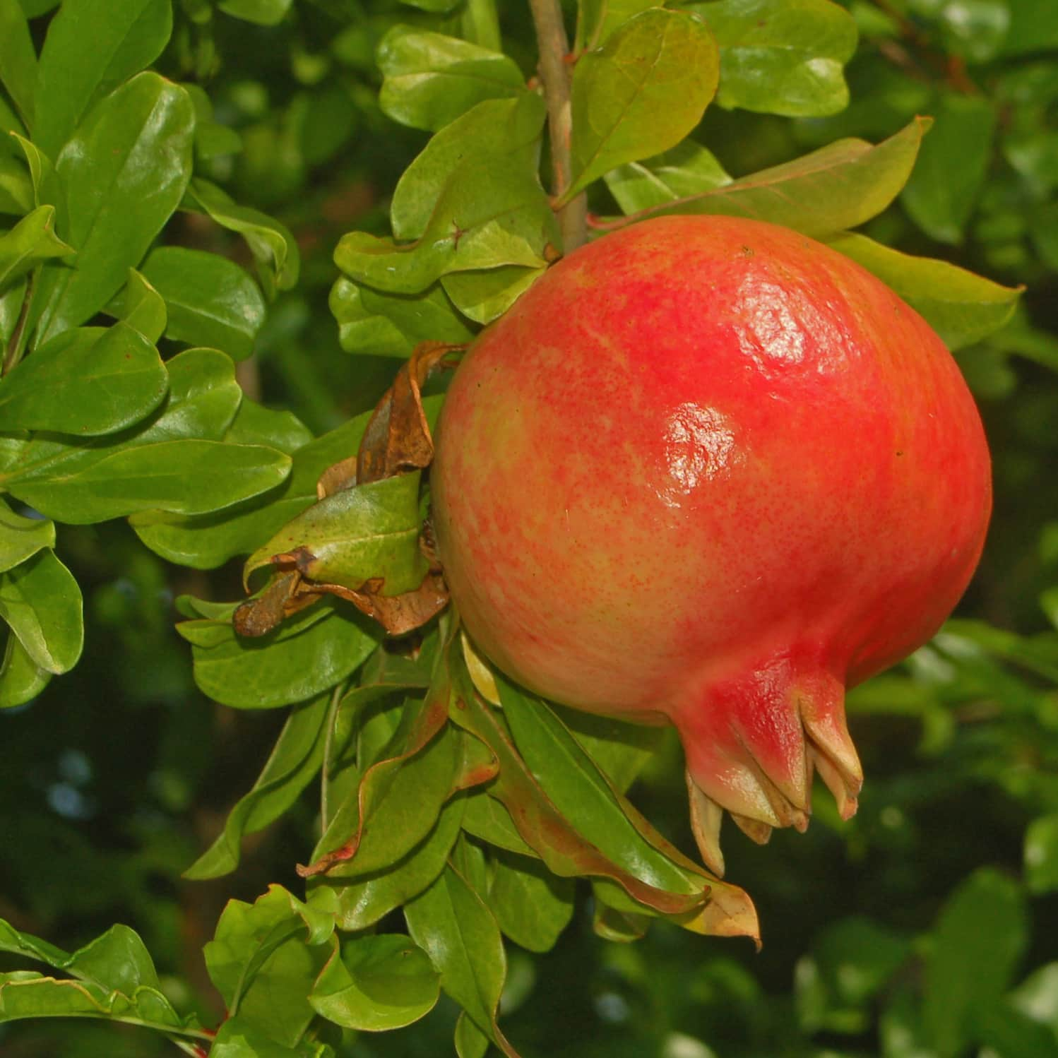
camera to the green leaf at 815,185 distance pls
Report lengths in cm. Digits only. 40.2
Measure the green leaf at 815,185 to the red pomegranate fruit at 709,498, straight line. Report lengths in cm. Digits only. 7.8
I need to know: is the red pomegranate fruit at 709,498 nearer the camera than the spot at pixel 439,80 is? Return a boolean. True
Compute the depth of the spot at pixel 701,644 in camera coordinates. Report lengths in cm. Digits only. 36.0
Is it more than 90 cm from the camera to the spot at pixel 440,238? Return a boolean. False
